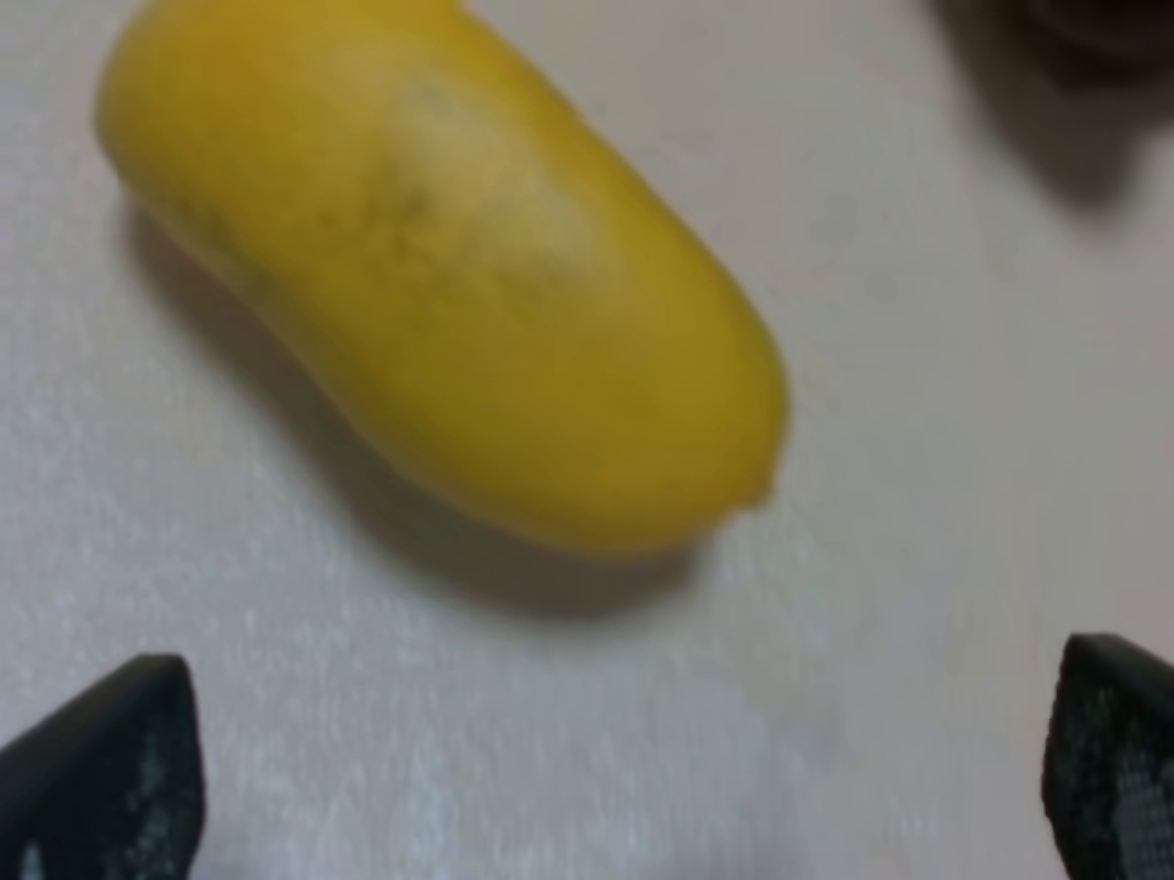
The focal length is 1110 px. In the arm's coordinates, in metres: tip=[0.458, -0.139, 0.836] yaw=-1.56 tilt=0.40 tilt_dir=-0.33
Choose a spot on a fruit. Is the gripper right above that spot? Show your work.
Fruit: pixel (490, 294)
Spot straight below the gripper: (515, 591)
Gap right in the image ≈ -0.010 m
Gap up in the image ≈ 0.049 m
Image right, in the arm's axes = (cos(yaw), sin(yaw)) = (cos(-1.56), sin(-1.56)) = (0.011, -1.000)
Image up, in the arm's axes = (-sin(yaw), cos(yaw)) = (1.000, 0.011)
Move = gap right · image right + gap up · image up = -0.010 · (0.011, -1.000) + 0.049 · (1.000, 0.011) = (0.049, 0.011) m
New position = tip + move = (0.458, -0.139) + (0.049, 0.011) = (0.507, -0.128) m
Length of the move = √(0.049² + 0.011²) = 0.050 m
Lined up (within 0.02 m)? 0.050 ≥ 0.02, so no
